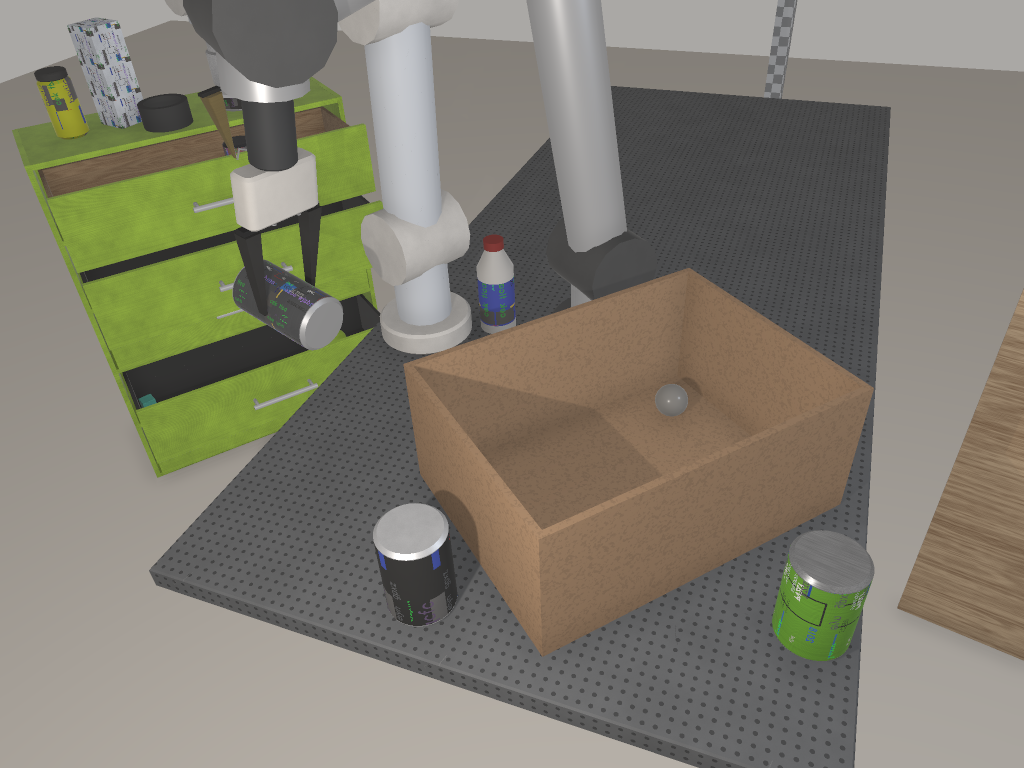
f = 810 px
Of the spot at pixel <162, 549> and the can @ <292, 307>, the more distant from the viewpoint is the spot at pixel <162, 549>.
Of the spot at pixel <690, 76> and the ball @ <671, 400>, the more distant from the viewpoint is the spot at pixel <690, 76>.
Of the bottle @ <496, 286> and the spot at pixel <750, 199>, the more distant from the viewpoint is the spot at pixel <750, 199>.
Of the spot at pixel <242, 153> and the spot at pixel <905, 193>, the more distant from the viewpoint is the spot at pixel <905, 193>.
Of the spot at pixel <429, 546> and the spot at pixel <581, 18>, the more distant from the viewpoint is the spot at pixel <581, 18>.
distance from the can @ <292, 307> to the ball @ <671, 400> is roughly 48 cm
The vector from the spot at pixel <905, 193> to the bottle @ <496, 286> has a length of 260 cm.
